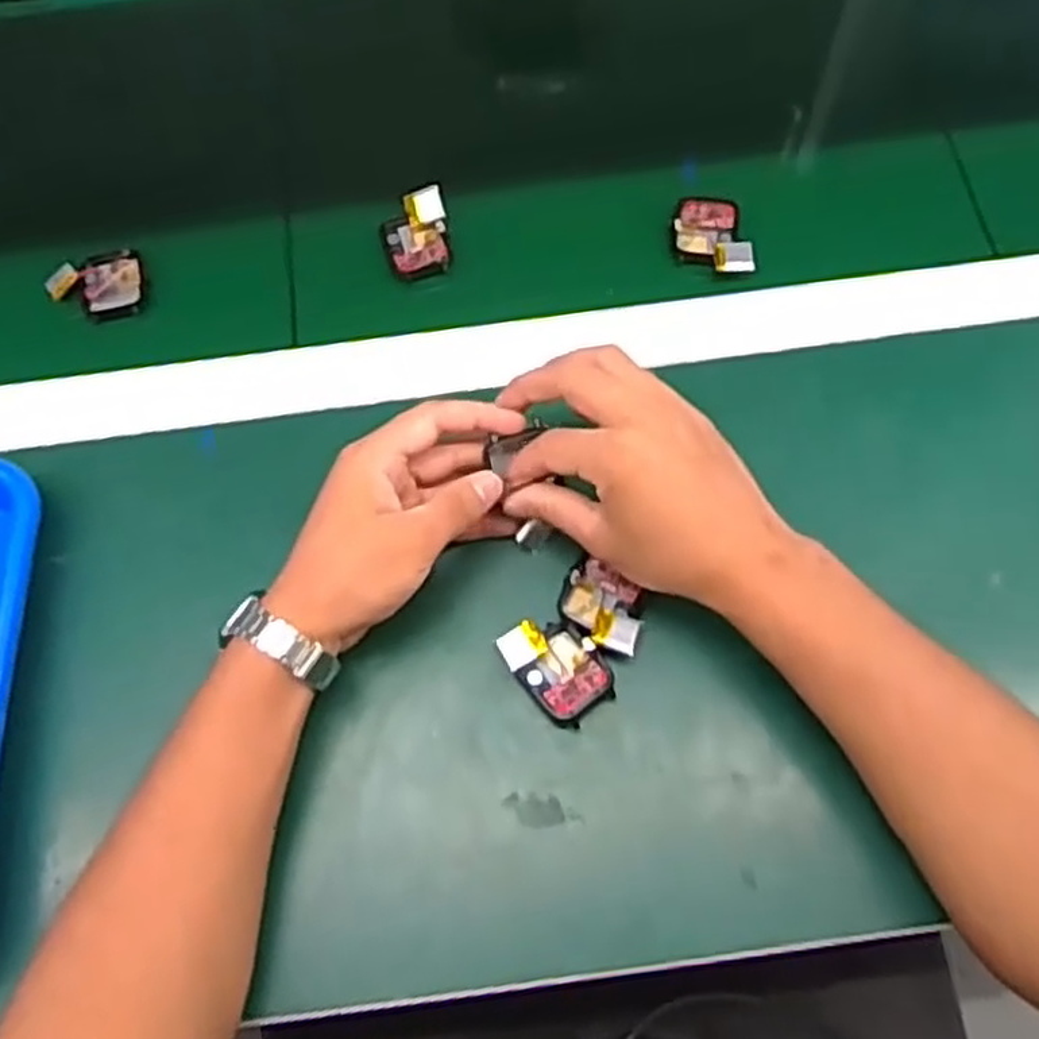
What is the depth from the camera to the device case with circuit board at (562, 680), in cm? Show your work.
Opposite edges: (520, 621), (592, 709)
Actual size across the line of sight ≈ 5.5 cm
Size in pixels = √((592 − 520)² + (709 − 621)²) = 114 px
Focal length ≈ 960 px
Distance from the camera = focal length × actual size / size in pixels = 960 × 5.5 / 114 = 46.3 cm
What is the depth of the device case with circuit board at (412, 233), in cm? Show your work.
Opposite edges: (415, 189), (415, 280)
Actual size across the line of sight ≈ 5.4 cm
Size in pixels = 280 − 189 = 91 px
Distance from the camera = focal length × actual size / size in pixels = 960 × 5.4 / 91 = 57.0 cm
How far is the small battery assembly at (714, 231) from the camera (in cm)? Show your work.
Opposite edges: (672, 245), (753, 245)
Actual size across the line of sight ≈ 4.7 cm
Size in pixels = 753 − 672 = 81 px
Distance from the camera = focal length × actual size / size in pixels = 960 × 4.7 / 81 = 55.7 cm
